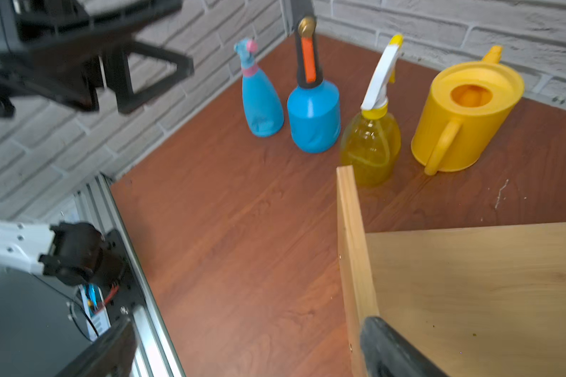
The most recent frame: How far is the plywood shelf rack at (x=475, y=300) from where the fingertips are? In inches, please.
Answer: around 11.3 inches
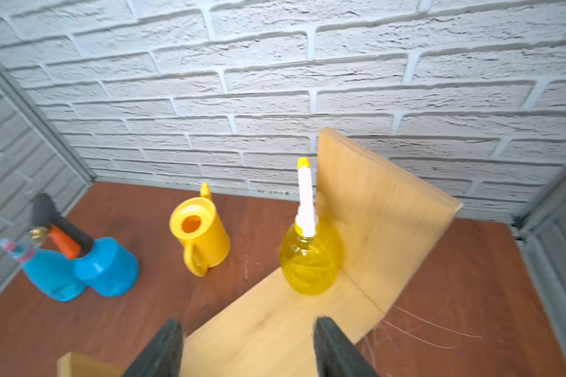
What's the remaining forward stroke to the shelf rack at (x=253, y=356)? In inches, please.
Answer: around 6.2 inches
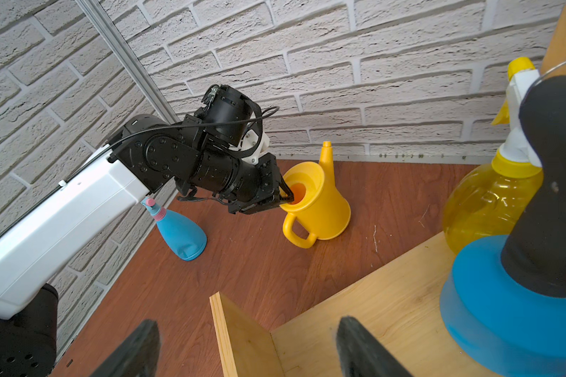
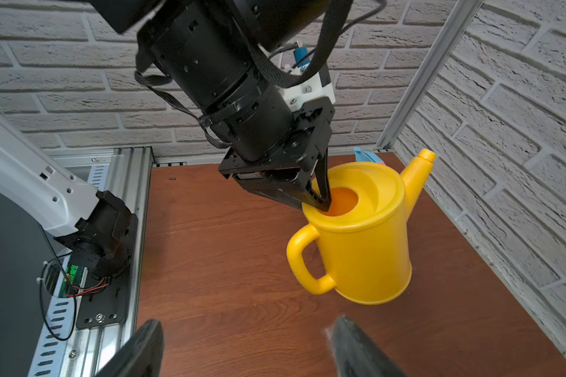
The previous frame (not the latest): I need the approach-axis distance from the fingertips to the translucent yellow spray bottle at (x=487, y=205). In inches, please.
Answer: around 6.1 inches
